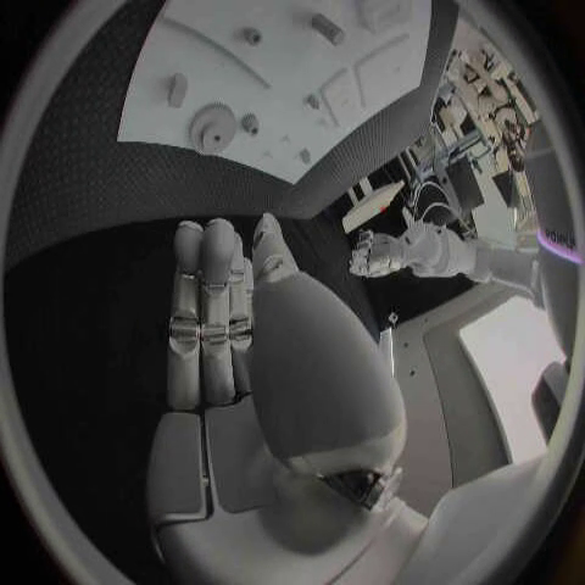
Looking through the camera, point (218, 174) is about 10 inches away.
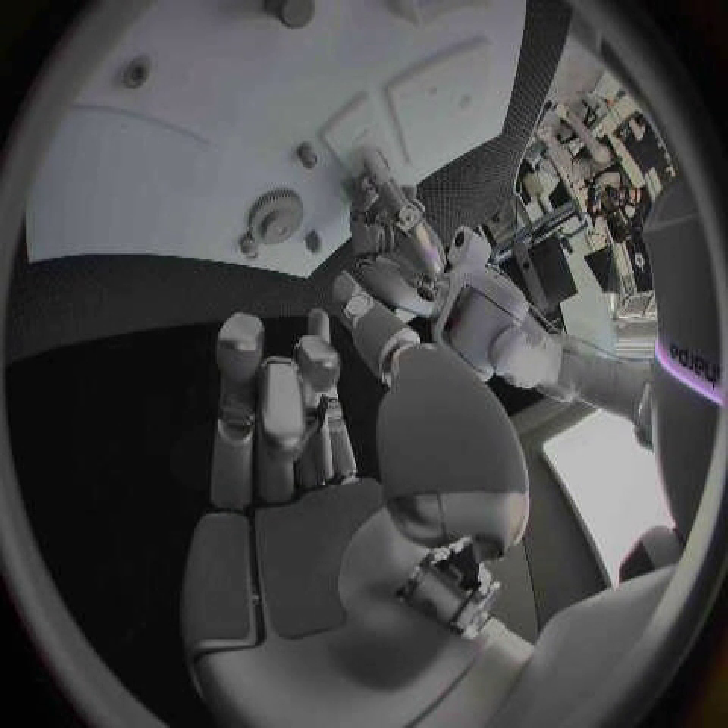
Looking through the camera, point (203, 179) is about 4 inches away.
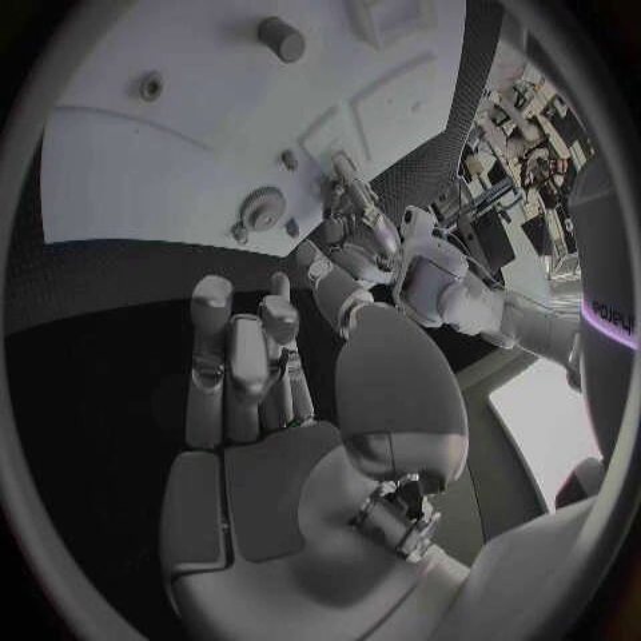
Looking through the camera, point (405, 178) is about 13 inches away.
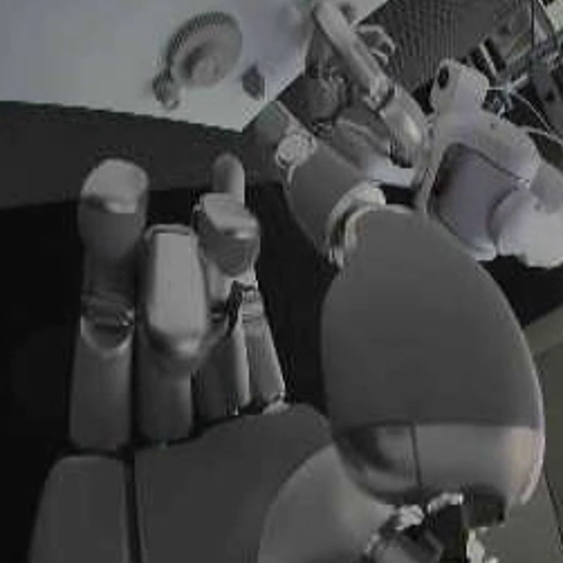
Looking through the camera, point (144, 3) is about 6 inches away.
